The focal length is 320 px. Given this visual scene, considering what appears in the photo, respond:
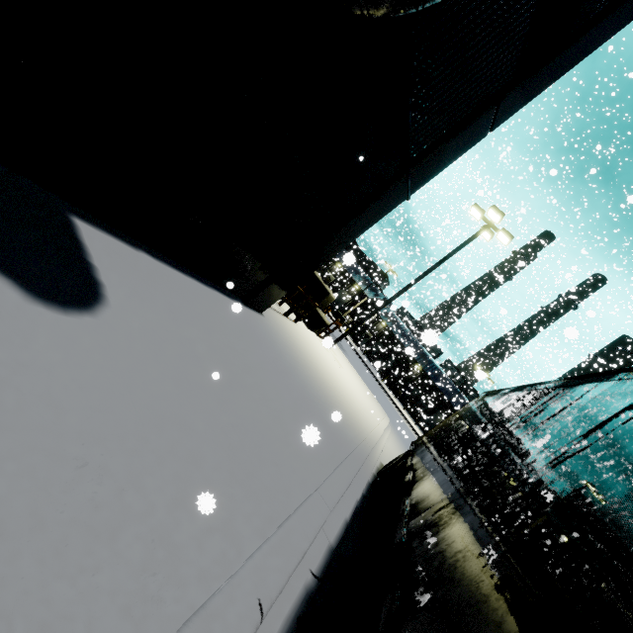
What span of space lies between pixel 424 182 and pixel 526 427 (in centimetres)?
640

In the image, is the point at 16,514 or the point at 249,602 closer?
the point at 16,514

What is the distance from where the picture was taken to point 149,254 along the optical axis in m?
4.86

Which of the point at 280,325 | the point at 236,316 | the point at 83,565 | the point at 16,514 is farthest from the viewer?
the point at 280,325

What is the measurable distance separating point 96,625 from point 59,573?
0.30m

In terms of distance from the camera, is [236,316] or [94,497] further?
[236,316]

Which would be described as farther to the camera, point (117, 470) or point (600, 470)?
point (117, 470)

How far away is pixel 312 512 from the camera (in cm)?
383

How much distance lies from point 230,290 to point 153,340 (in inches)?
154

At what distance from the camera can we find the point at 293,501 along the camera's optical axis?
3697 mm

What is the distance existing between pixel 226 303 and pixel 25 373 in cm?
453

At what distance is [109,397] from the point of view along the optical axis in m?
2.45

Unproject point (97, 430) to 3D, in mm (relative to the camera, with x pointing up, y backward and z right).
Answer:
(-787, -2182, -1510)

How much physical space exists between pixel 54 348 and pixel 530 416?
4.94 meters

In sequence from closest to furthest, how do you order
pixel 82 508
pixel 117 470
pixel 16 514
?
1. pixel 16 514
2. pixel 82 508
3. pixel 117 470

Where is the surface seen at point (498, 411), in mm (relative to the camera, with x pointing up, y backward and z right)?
(-1662, -5512, 3178)

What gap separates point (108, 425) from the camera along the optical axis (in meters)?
2.28

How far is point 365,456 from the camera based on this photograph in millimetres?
7867

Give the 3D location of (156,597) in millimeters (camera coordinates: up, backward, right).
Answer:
(-1611, -1812, -914)

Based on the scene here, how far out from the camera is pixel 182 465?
2635 millimetres

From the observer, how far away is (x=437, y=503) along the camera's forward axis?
10.6 feet

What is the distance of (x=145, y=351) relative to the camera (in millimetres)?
3211

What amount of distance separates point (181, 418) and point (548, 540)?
282 centimetres
